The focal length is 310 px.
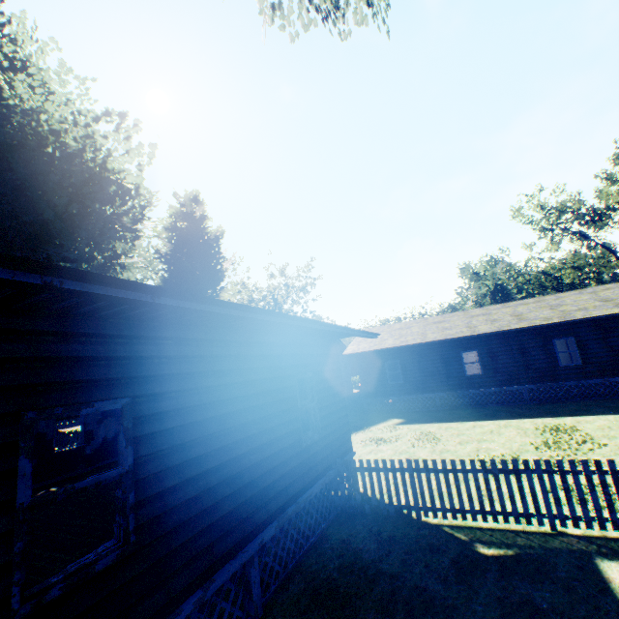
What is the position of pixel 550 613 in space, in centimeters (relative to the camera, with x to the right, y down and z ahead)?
(323, 408, 415)

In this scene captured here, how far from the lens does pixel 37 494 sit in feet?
31.2

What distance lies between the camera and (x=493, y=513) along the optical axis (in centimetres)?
638

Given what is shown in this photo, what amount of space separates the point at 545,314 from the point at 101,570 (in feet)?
75.1

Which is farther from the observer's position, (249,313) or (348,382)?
(348,382)

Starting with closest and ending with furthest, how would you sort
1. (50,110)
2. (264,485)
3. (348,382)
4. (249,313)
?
(249,313) < (264,485) < (50,110) < (348,382)

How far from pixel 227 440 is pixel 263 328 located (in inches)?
79.3

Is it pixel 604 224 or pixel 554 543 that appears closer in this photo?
pixel 554 543

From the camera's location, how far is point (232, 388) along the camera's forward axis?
17.2ft

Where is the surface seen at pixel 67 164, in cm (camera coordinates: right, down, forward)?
(-1102, -658, 1408)

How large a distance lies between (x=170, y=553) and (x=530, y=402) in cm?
2107

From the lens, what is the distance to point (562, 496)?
717 cm

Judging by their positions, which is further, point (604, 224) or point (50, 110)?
point (604, 224)

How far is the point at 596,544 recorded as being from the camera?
17.7ft

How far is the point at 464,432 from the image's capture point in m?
13.9

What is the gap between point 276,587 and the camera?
5.30 meters

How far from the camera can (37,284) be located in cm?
202

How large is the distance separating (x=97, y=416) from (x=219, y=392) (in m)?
10.8

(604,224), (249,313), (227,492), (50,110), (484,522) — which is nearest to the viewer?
(249,313)

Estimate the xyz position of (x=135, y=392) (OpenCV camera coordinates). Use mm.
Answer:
(-2085, 993, 3717)

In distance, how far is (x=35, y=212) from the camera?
15094 millimetres

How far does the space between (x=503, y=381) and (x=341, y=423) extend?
14909mm

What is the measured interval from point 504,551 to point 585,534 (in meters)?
1.63
